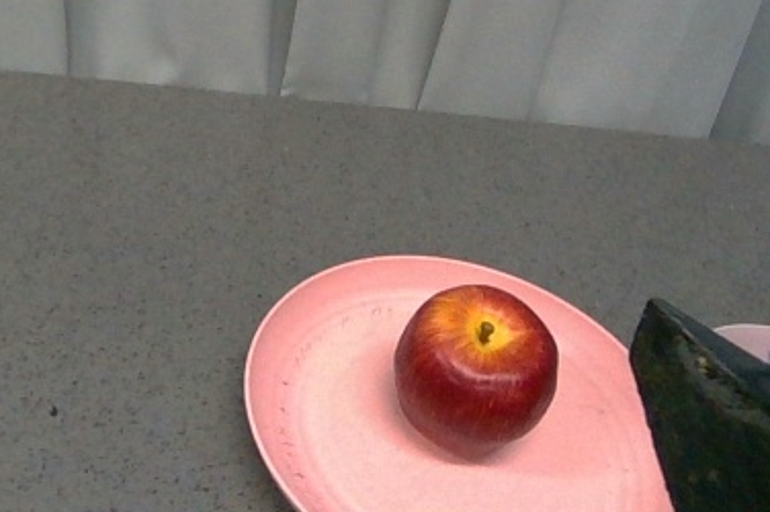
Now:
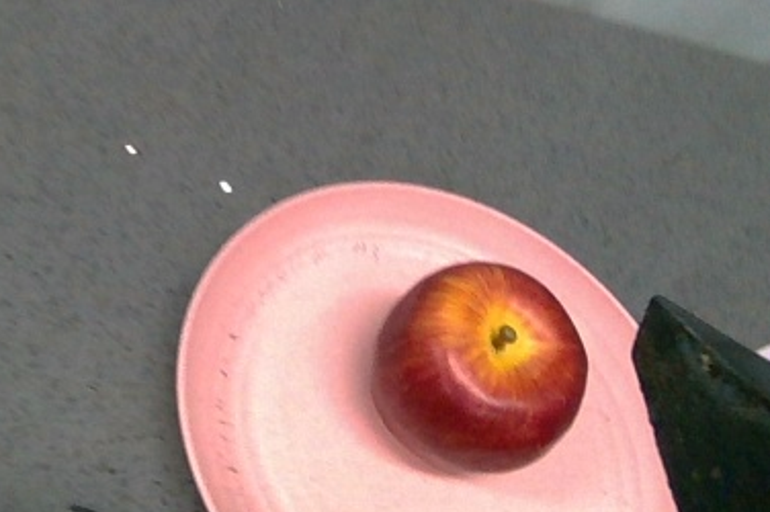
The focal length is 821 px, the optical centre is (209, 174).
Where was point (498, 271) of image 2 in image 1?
[475, 288]
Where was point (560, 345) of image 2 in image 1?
[529, 330]
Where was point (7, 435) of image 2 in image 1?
[121, 471]
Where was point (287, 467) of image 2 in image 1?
[343, 470]
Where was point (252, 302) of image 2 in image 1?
[297, 356]
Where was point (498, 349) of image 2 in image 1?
[483, 341]
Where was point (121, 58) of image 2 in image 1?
[167, 202]
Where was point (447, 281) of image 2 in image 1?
[436, 299]
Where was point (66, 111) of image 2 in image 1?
[131, 244]
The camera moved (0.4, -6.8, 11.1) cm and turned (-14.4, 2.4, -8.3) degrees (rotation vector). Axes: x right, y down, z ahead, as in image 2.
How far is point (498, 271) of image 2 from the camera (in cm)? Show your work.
Match in image 1: (475, 288)
Lens distortion: small
Without the rotation = (475, 288) rotated by (14.4, -2.4, 8.3) degrees = (431, 115)
Parallax in y = 115 - 271 = -156 px
Pixels from centre = 115 - 174 = -59 px
Depth = (focal length × move down - pixels from centre × move ahead) / parallax = (821 × (-6.8) - (-59) × 11.1) / (-156) = (-5582.8 - (-654.9)) / (-156) = -4927.9 / (-156) = 31.6 cm
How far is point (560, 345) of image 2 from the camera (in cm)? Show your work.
Match in image 1: (529, 330)
Lens distortion: small
Without the rotation = (529, 330) rotated by (14.4, -2.4, 8.3) degrees = (473, 162)
Parallax in y = 162 - 345 = -183 px
Pixels from centre = 162 - 174 = -12 px
Depth = (focal length × move down - pixels from centre × move ahead) / parallax = (821 × (-6.8) - (-12) × 11.1) / (-183) = (-5582.8 - (-133.2)) / (-183) = -5449.6 / (-183) = 29.8 cm
